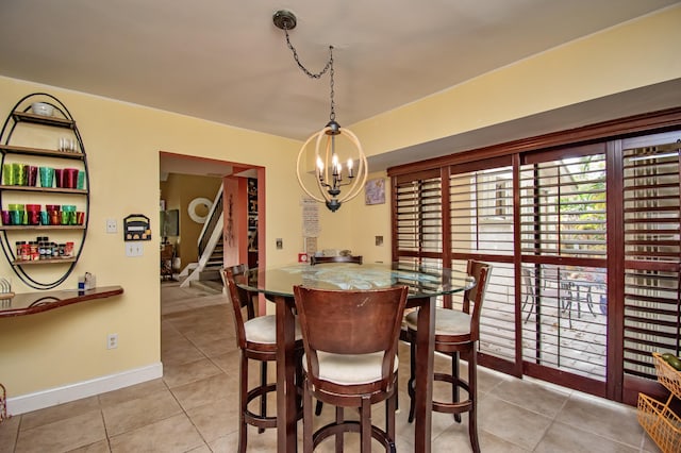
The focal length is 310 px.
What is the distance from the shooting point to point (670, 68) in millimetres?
1567

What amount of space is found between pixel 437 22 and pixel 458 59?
1.39ft

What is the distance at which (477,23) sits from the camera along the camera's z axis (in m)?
1.69

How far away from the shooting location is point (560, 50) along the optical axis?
189 cm

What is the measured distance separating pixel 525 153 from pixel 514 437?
2.12 metres

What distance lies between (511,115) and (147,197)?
3.04 meters

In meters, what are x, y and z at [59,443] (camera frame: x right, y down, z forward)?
(-1.73, 1.34, 1.88)

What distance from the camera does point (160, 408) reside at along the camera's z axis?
88.8 inches

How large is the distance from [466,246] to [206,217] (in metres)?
7.37

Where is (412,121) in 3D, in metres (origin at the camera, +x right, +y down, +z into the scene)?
(0.64, -0.94, 2.73)

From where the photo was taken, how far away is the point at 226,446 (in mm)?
1830

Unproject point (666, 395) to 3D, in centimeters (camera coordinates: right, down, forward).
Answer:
(212, 110, 199)

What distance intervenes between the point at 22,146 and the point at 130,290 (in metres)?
1.33

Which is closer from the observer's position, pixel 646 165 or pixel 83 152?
pixel 646 165

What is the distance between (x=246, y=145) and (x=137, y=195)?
3.90 ft

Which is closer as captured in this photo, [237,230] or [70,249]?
[70,249]

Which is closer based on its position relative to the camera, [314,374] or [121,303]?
[314,374]

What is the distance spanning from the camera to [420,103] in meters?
2.66

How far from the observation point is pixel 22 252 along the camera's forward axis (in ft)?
7.20

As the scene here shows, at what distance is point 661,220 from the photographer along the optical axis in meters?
1.95

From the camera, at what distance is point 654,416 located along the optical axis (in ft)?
6.18

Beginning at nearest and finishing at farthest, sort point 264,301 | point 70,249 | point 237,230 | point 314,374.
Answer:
1. point 314,374
2. point 70,249
3. point 264,301
4. point 237,230

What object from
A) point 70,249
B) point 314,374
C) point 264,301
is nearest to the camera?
point 314,374
